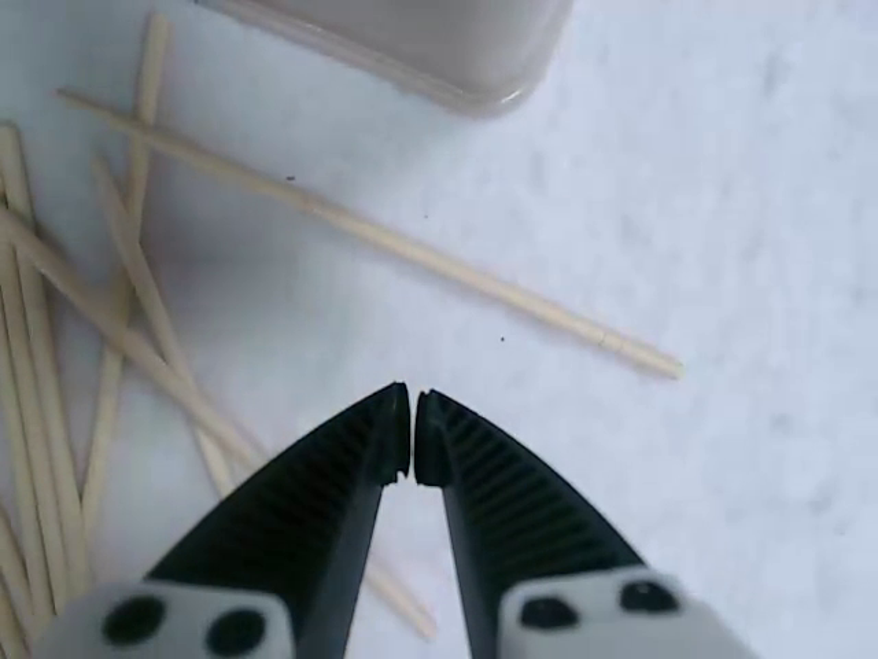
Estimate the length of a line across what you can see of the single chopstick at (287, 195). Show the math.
Real size ≈ 20.0 cm
Opposite edges: (60, 93), (683, 373)
Size in pixels = sqrt((683 - 60)^2 + (373 - 93)^2) = 683 px
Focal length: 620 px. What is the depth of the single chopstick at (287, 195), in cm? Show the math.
Depth = focal length * real size / size in pixels = 620 * 20.0 / 683 = 18.2 cm
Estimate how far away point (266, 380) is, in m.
0.19
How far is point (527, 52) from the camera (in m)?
0.17
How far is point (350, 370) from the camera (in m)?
0.18
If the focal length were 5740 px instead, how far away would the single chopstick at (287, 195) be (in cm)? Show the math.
Depth = focal length * real size / size in pixels = 5740 * 20.0 / 683 = 168.1 cm
